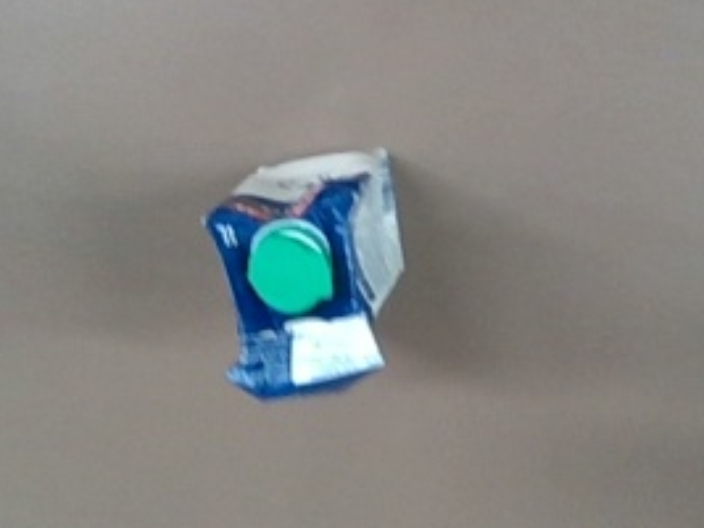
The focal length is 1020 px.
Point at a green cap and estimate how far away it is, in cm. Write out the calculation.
Pixel: (291, 265)
Endpoints: (291, 220), (291, 315)
Size in pixels = 315 - 220 = 95 px
Actual size ≈ 3.7 cm
Depth = focal length × actual size / size in pixels = 1020 × 3.7 / 95 = 39.7 cm
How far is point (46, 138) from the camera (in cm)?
58.5
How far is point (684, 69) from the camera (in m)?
0.555
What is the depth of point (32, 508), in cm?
61.5
